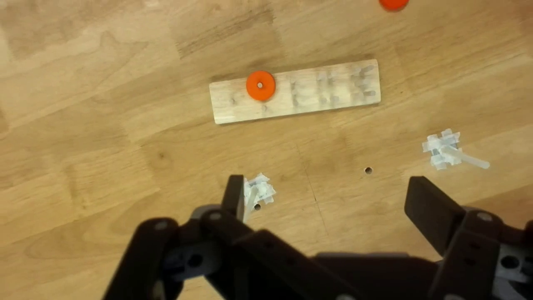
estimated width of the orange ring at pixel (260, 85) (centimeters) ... 3.7
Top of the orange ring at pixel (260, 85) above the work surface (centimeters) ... 1.7
